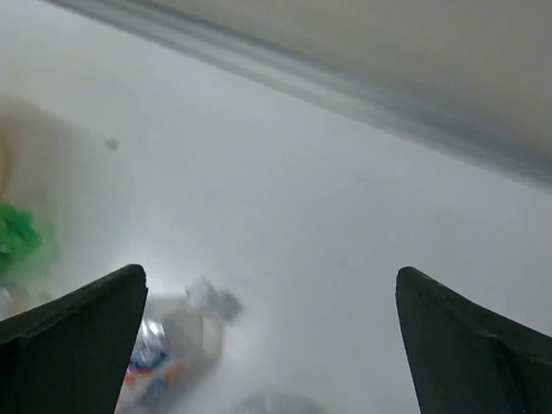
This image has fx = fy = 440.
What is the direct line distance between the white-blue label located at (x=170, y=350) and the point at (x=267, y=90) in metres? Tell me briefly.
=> Around 0.303 m.
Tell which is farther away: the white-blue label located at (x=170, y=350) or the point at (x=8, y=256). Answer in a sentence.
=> The point at (x=8, y=256) is further.
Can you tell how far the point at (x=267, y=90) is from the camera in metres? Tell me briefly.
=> 0.507 m or so.
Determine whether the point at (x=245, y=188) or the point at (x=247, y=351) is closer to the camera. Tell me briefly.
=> The point at (x=247, y=351), by the look of it.
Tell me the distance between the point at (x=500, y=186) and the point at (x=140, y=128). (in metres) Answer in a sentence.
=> It comes to 0.395 m.
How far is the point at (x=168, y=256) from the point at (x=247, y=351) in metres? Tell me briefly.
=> About 0.127 m.
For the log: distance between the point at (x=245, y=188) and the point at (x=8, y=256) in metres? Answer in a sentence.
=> It's about 0.256 m.
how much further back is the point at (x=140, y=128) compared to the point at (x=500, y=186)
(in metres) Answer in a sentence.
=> The point at (x=140, y=128) is 0.091 m farther back.
